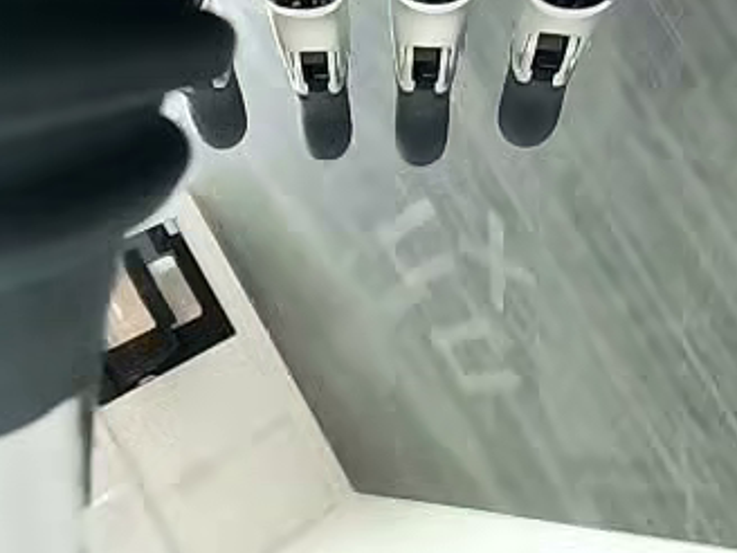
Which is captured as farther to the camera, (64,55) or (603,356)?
(603,356)

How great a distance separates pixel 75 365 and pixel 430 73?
0.413ft

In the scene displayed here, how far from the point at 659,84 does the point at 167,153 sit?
0.91 m

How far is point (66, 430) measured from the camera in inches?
2.65

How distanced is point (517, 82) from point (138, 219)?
0.12 m

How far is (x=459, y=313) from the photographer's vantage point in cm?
152.0

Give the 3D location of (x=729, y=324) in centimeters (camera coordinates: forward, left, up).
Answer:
(90.1, -45.2, -6.0)

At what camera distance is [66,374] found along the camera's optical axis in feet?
0.21

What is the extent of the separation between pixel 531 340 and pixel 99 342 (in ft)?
4.23

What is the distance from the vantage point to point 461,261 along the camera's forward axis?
1.43 metres

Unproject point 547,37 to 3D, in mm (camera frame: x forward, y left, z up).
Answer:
(151, -39, 52)

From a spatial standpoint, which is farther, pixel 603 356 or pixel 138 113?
pixel 603 356

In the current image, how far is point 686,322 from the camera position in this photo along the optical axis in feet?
3.17

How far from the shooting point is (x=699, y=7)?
0.77 metres

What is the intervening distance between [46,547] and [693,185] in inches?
36.12

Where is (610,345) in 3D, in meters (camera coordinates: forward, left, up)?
(1.121, -0.377, -0.107)

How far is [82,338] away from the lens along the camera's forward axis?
0.211ft

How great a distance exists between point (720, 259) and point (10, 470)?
93.5cm

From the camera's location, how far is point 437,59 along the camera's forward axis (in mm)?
165

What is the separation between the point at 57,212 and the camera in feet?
0.18
